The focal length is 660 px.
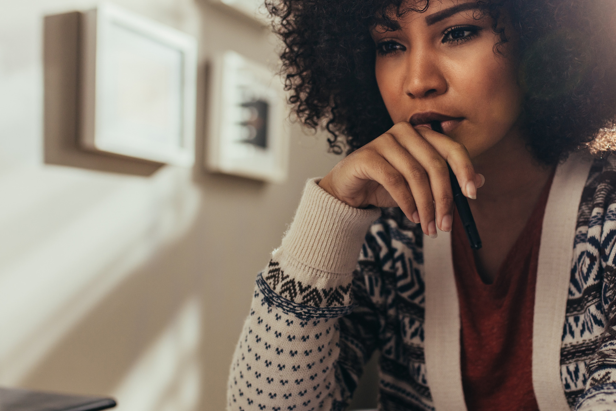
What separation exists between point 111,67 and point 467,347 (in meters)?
0.81

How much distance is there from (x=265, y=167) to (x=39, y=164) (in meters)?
0.69

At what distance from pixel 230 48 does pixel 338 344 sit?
3.43 ft

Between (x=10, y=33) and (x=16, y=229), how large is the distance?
31 centimetres

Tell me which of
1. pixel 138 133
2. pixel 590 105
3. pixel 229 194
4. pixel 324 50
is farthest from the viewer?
pixel 229 194

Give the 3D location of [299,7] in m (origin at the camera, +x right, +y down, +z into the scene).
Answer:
(-0.01, -0.31, 1.04)

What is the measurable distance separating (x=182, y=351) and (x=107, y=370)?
9.7 inches

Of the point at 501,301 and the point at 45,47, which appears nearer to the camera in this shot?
the point at 501,301

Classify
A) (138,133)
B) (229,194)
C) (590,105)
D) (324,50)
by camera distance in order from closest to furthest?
(590,105) → (324,50) → (138,133) → (229,194)

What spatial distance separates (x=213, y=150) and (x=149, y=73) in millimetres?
260

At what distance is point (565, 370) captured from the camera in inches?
30.4

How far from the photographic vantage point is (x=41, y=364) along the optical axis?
112 cm

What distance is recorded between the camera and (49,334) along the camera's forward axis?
114cm

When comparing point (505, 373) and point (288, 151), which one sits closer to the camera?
point (505, 373)

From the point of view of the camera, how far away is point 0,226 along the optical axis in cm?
106

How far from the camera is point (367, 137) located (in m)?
1.09

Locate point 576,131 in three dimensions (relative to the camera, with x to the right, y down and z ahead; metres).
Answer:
(0.36, -0.10, 0.85)

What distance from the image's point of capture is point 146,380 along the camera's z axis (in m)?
1.39

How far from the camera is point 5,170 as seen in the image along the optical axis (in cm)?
107

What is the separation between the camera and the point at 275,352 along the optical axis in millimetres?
735

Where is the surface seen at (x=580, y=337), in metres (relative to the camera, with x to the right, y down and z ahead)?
(0.33, 0.16, 0.76)

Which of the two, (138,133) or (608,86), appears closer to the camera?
(608,86)

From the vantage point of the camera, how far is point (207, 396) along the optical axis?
1.60 metres
